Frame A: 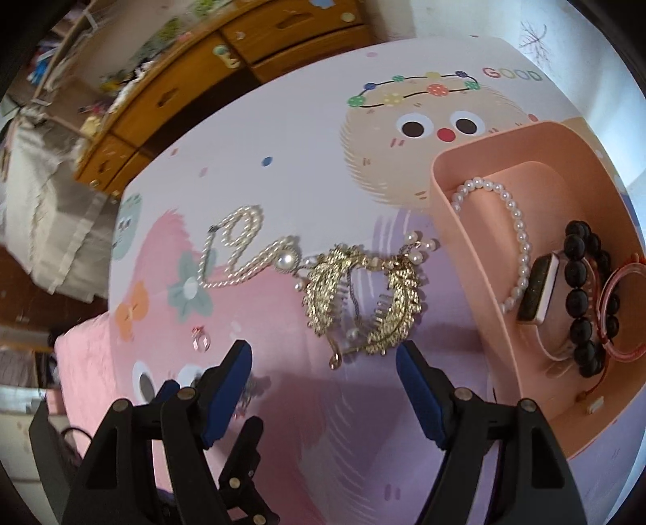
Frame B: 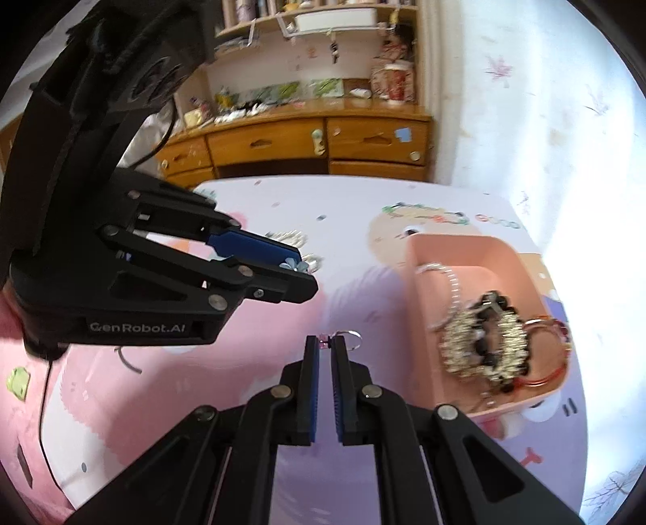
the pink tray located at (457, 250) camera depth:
24 centimeters
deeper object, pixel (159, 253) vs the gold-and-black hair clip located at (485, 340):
The gold-and-black hair clip located at (485, 340)
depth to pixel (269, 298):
11 centimeters
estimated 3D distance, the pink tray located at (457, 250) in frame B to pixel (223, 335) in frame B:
26 centimeters
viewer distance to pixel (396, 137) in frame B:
68 centimeters
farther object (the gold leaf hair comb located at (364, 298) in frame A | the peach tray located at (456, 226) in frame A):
The gold leaf hair comb
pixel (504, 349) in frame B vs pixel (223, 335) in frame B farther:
Pixel (223, 335) in frame B
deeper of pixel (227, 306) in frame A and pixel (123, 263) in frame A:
Pixel (123, 263) in frame A
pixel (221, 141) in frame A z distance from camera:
23 centimeters
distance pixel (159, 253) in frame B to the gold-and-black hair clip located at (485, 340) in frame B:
21 centimeters
